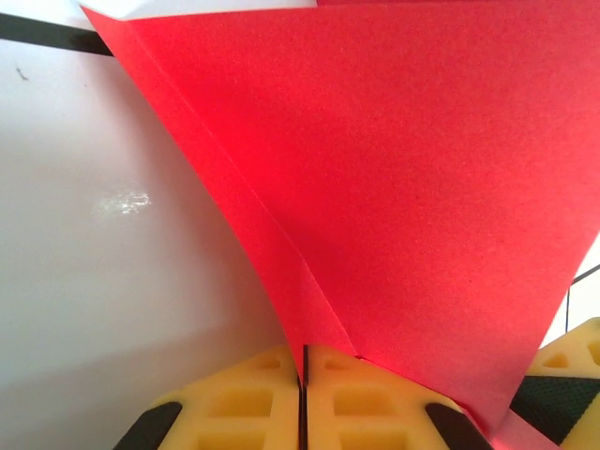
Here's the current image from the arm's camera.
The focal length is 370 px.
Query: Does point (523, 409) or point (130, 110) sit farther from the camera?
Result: Point (523, 409).
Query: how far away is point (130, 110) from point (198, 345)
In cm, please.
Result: Approx. 5 cm.
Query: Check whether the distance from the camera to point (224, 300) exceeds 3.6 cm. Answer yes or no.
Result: Yes.
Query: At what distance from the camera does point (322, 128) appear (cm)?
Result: Approx. 7 cm.
